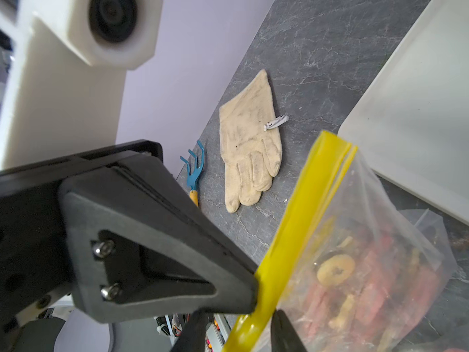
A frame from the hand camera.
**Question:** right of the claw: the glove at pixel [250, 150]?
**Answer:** yes

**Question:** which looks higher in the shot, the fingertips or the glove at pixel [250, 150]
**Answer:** the glove at pixel [250, 150]

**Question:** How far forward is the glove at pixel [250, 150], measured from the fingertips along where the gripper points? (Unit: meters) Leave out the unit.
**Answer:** 0.332

